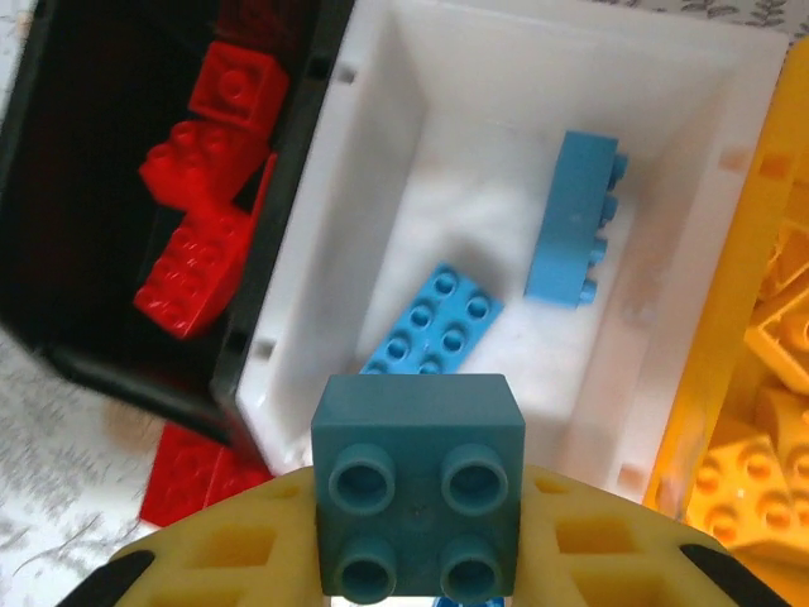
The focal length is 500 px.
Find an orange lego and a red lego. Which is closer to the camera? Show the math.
Orange lego: pixel (742, 505), depth ≈ 15.5 cm
Red lego: pixel (240, 91), depth ≈ 21.8 cm
Depths: 15.5 < 21.8
Answer: orange lego
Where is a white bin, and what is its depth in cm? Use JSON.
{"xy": [453, 101], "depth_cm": 21.0}
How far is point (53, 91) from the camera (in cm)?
18.2
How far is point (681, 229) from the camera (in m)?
0.133
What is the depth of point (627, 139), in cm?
19.2
